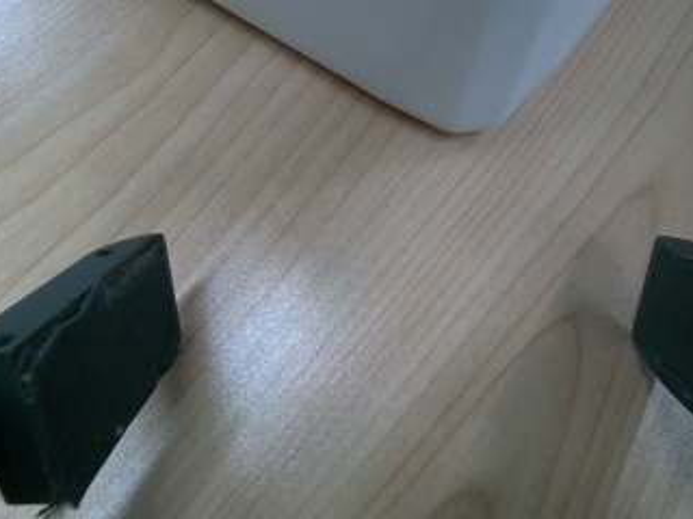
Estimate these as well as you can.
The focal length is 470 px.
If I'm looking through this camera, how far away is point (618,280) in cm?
10.6
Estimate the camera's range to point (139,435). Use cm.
9.6
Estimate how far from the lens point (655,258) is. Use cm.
7.9
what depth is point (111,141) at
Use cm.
12.3
